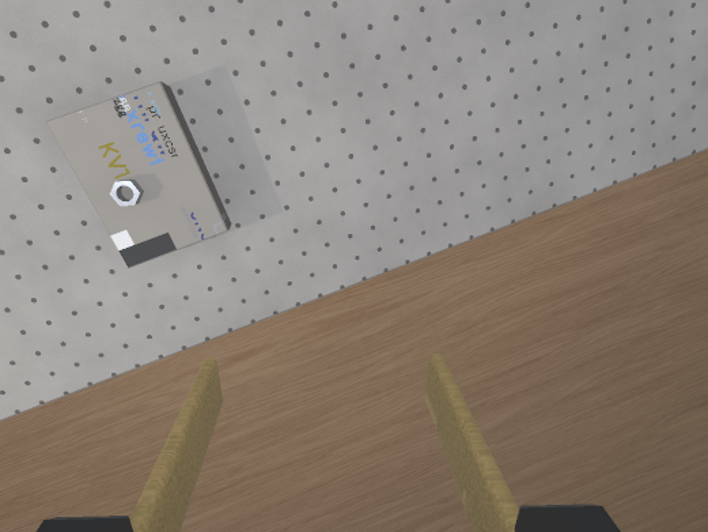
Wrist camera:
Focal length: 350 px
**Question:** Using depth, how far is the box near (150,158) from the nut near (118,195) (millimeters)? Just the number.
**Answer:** 25

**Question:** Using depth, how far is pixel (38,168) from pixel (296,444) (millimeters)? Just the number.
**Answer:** 1044

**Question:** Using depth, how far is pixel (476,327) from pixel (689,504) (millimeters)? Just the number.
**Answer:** 1354

